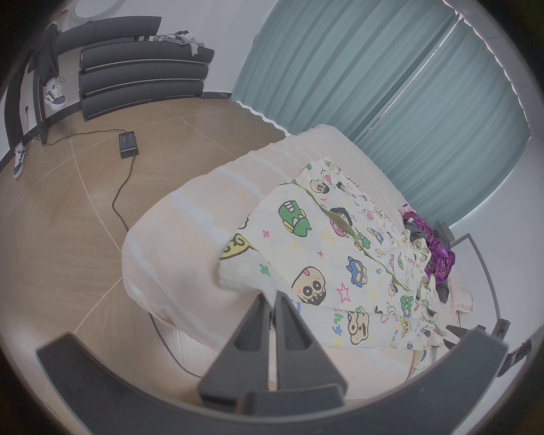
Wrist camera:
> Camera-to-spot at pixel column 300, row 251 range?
Depth: 152 mm.
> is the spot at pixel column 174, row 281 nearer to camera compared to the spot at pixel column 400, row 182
Yes.
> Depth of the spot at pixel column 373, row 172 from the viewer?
Roughly 774 mm.
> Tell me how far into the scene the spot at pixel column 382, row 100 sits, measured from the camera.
Roughly 964 mm.
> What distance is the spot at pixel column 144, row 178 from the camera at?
534 mm, roughly.
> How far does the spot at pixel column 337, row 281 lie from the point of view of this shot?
Looks like 153 mm.
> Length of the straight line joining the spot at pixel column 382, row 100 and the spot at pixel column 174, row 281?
I'd say 1863 mm.
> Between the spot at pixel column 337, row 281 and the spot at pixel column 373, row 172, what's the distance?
About 903 mm.
